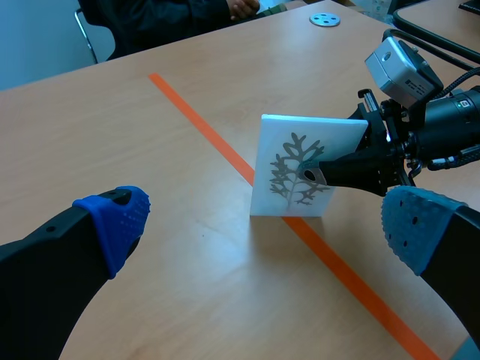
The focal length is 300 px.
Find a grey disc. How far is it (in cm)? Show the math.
Pixel: (324, 19)
Endpoints: (310, 19), (340, 19)
Apparent size = 340 - 310 = 30 px
True size ≈ 7.2 cm
Distance from the camera = focal length × true size / apparent size = 300 × 7.2 / 30 = 72.0 cm
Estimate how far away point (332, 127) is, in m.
0.251
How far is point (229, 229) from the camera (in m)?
0.341
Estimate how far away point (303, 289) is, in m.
0.300
